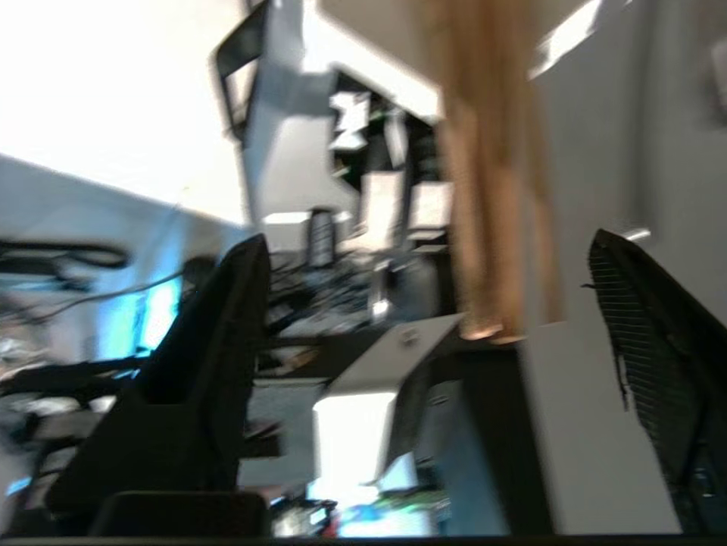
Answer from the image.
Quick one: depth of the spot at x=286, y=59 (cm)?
I'd estimate 54.8 centimeters.
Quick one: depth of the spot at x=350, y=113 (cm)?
I'd estimate 64.9 centimeters.
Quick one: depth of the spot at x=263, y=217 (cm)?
I'd estimate 76.6 centimeters.
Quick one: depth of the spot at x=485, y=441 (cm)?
I'd estimate 30.9 centimeters.
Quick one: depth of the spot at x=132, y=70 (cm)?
I'd estimate 84.7 centimeters.
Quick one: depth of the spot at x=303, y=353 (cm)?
I'd estimate 35.1 centimeters.
